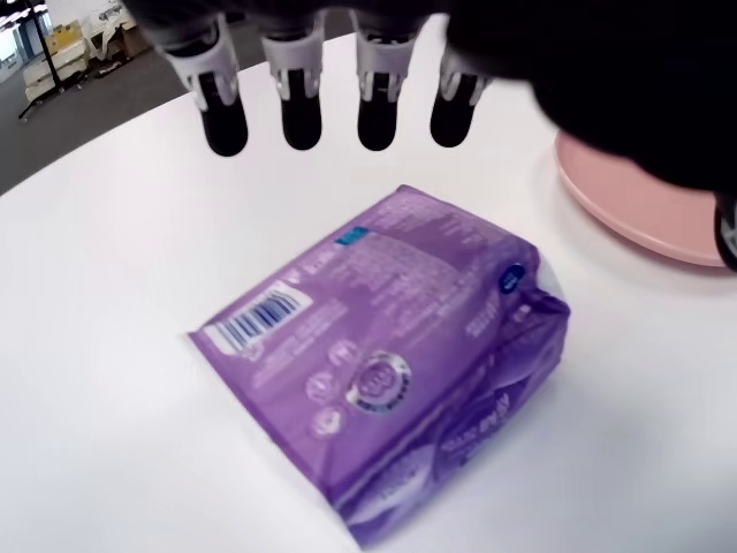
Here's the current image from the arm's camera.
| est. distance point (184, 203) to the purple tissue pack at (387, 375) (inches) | 11.8 |
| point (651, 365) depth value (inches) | 7.7 |
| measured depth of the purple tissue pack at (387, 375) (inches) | 5.5 |
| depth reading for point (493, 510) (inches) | 6.5 |
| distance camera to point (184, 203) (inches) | 14.9 |
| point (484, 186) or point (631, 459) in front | point (631, 459) |
